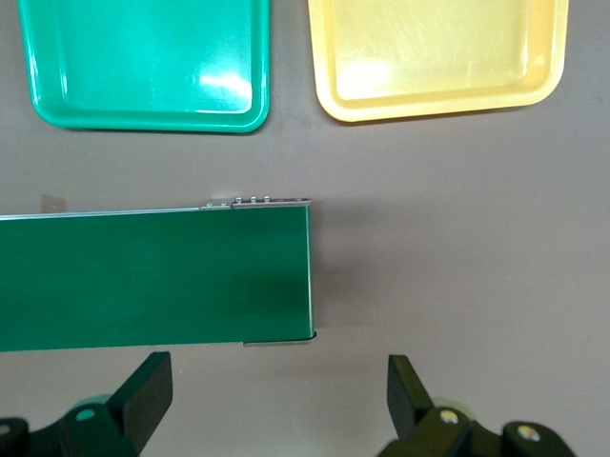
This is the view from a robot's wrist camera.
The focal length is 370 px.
In this wrist-cam shot, should you move up or down to point straight at the green tray at (112, 64)? up
How far away along the pointing direction is the green tray at (112, 64) from the gripper fingertips? roughly 26.9 centimetres
How much should the hand move in the plane at right angles to the fingers to point right at the yellow tray at (393, 57)? 10.9 centimetres to the right, 22.2 centimetres up
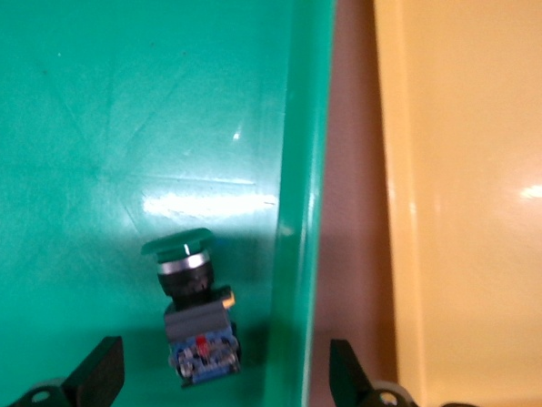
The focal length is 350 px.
In this wrist-cam shot, should you move up or down to point straight at the green tray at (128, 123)? up
How far away along the pointing direction is the green tray from the gripper fingertips? roughly 6.2 centimetres
